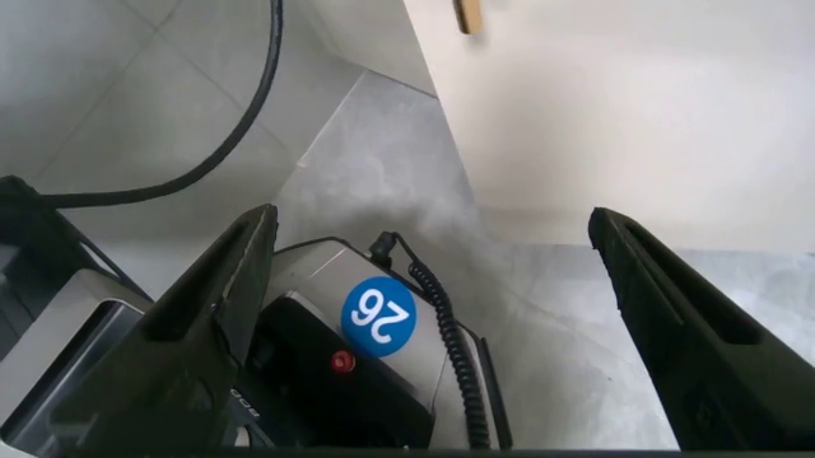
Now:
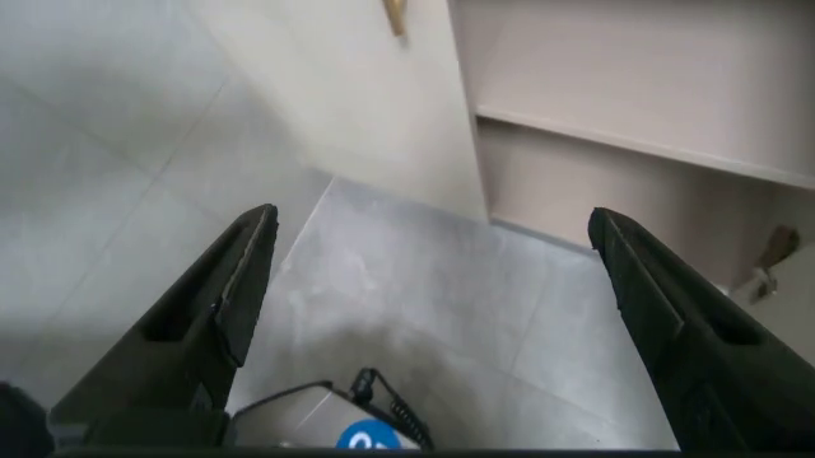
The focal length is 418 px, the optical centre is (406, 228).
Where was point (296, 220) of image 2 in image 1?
[316, 118]
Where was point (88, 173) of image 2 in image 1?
[78, 3]
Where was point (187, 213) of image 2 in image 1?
[194, 77]
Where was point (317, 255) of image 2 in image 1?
[336, 155]
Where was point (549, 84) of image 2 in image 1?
out of view
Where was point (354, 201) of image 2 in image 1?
[381, 102]
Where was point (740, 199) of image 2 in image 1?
out of view
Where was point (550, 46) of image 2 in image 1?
out of view
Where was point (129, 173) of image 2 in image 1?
[127, 15]
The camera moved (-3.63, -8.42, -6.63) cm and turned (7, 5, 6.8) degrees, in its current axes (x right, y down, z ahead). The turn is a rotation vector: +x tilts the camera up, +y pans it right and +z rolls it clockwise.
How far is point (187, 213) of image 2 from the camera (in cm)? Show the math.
Match in image 1: (194, 77)
Lens distortion: small
Without the rotation = (194, 77) rotated by (-7, -5, -6.8) degrees = (140, 155)
Disparity in y = 155 − 213 = -58 px
Pixels from centre = 155 − 228 = -73 px
Depth = (focal length × move down − pixels from centre × move ahead) ÷ disparity = (418 × (-8.42) − (-73) × (-6.63)) ÷ (-58) = (-3519.56 − 483.99) ÷ (-58) = -4003.55 ÷ (-58) = 69.0 cm
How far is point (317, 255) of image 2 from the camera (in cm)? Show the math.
Match in image 1: (336, 155)
Lens distortion: small
Without the rotation = (336, 155) rotated by (-7, -5, -6.8) degrees = (294, 217)
Disparity in y = 217 − 255 = -38 px
Pixels from centre = 217 − 228 = -11 px
Depth = (focal length × move down − pixels from centre × move ahead) ÷ disparity = (418 × (-8.42) − (-11) × (-6.63)) ÷ (-38) = (-3519.56 − 72.93) ÷ (-38) = -3592.49 ÷ (-38) = 94.5 cm
